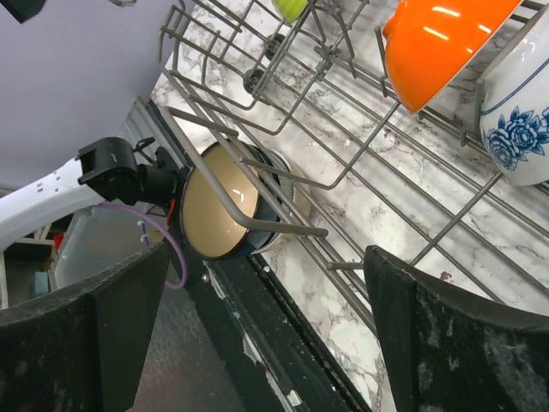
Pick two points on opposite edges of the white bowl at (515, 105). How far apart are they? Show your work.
Physical span: about 8.3 cm
Edge pixels: (514, 37), (514, 184)
Span in the image = 184 - 37 = 147 px
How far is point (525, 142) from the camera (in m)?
0.17
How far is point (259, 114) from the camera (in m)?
0.48
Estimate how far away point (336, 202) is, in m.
0.37
